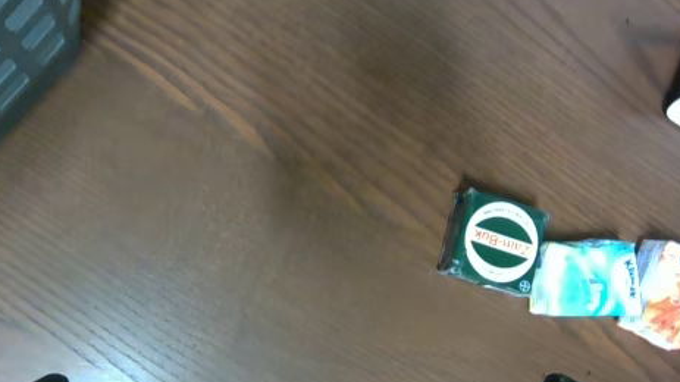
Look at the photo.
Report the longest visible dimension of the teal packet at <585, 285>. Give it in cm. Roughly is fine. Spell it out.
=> eight centimetres
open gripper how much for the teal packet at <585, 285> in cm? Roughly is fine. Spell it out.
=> five centimetres
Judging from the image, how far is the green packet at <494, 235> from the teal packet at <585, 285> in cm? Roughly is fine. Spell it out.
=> seven centimetres
